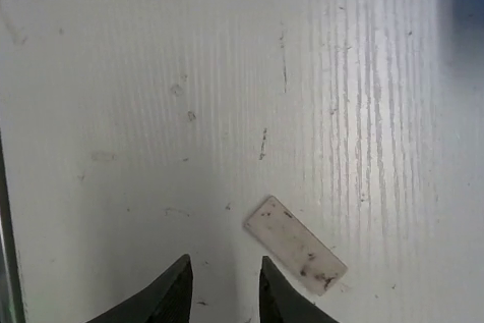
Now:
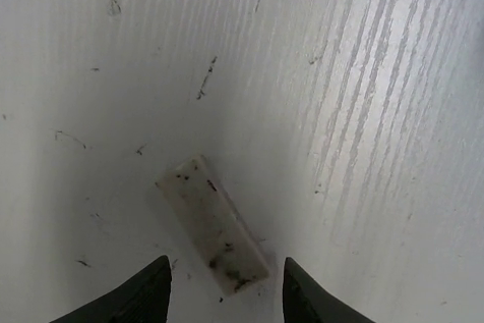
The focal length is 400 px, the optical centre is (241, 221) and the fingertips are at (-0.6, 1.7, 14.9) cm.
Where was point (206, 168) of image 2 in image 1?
[280, 204]
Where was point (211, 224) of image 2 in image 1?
[294, 243]
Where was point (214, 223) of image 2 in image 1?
[296, 242]
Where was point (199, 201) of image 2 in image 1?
[282, 228]
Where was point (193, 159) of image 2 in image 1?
[270, 200]
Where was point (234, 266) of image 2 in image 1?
[319, 270]
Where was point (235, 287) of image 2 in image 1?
[324, 286]
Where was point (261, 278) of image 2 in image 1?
[342, 274]
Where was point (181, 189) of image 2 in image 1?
[266, 223]
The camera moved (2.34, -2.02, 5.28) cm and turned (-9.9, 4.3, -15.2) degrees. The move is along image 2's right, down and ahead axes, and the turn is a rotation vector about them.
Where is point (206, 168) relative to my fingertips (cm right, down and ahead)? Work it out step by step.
In image 1: (280, 204)
Lens distortion: small
Corrected for the turn = (280, 204) rotated by (9.9, -4.3, 15.2) degrees = (263, 142)
Disparity in x = 263 − 206 = 57 px
Pixels from centre = 263 − 241 = 22 px
Depth = (focal length × move right − pixels from centre × move ahead) / disparity = (400 × 2.34 − 22 × 5.28) / 57 = (936 − 116.16) / 57 = 819.84 / 57 = 14.4 cm
Right of the camera = (x − centre x) × depth / focal length = (206 − 241) × 14.4 / 400 = -1.3 cm
Down from the camera = (y − centre y) × depth / focal length = (168 − 221) × 14.4 / 400 = -1.9 cm
From the fingertips = (right, down, depth) − fingertips = (-1.3, -1.9, 14.4) − (-0.6, 1.7, 14.9) = (-0.7, -3.6, -0.5) cm
Between the fingers? no
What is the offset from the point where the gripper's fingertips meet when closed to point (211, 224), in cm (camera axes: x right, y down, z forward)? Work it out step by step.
In image 1: (294, 243)
Lens distortion: small
Corrected for the turn = (294, 243) rotated by (9.9, -4.3, 15.2) degrees = (266, 184)
Disparity in x = 266 − 211 = 55 px
Pixels from centre = 266 − 241 = 25 px
Depth = (focal length × move right − pixels from centre × move ahead) / disparity = (400 × 2.34 − 25 × 5.28) / 55 = (936 − 132) / 55 = 804 / 55 = 14.6 cm
Right of the camera = (x − centre x) × depth / focal length = (211 − 241) × 14.6 / 400 = -1.1 cm
Down from the camera = (y − centre y) × depth / focal length = (224 − 221) × 14.6 / 400 = 0.1 cm
From the fingertips = (right, down, depth) − fingertips = (-1.1, 0.1, 14.6) − (-0.6, 1.7, 14.9) = (-0.5, -1.6, -0.3) cm
Between the fingers? maybe
